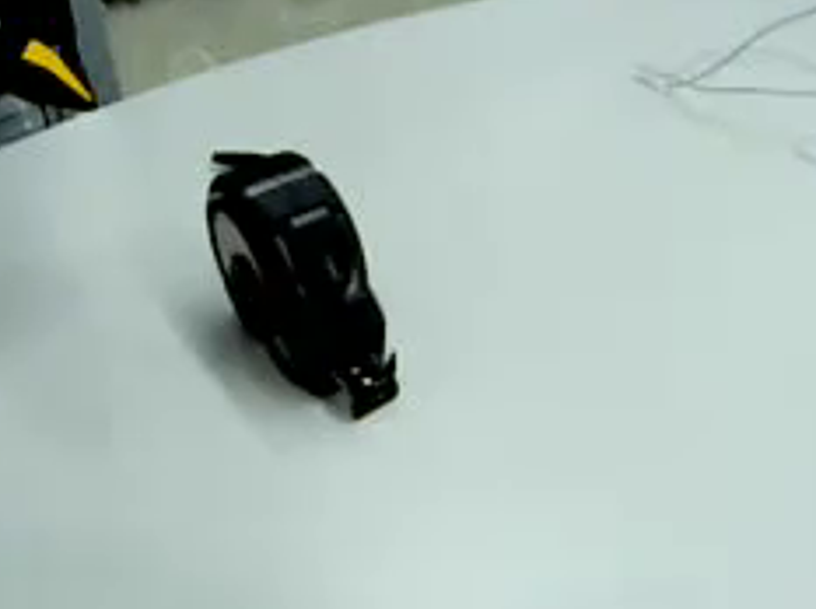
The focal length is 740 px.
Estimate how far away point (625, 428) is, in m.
0.27
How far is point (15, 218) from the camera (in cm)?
50.0
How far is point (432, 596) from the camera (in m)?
0.22
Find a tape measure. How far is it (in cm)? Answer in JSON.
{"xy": [285, 243], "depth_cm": 29.1}
